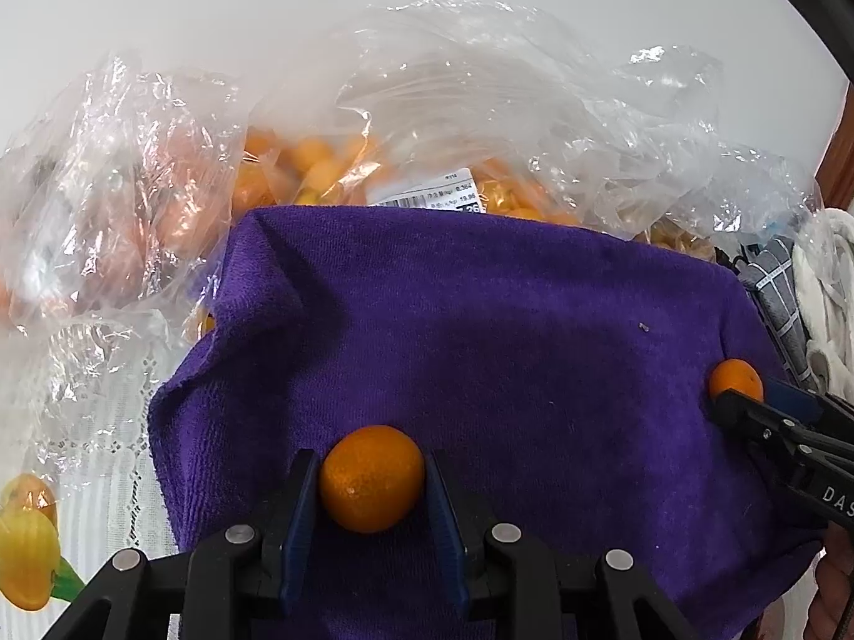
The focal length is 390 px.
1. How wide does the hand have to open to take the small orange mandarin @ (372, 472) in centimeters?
The width across the small orange mandarin @ (372, 472) works out to 3.3 cm.
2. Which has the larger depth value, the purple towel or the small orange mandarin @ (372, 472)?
For the purple towel versus the small orange mandarin @ (372, 472), the deeper object is the purple towel.
